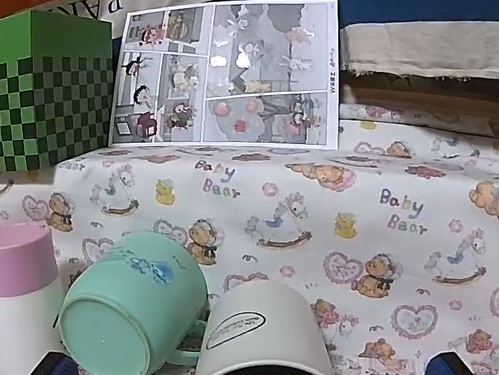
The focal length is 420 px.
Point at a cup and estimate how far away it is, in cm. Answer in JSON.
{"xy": [128, 314], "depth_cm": 24.4}
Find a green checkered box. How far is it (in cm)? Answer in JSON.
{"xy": [16, 92], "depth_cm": 28.0}
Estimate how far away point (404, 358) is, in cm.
31.1
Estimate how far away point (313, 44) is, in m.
0.371
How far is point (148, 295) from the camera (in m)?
0.259
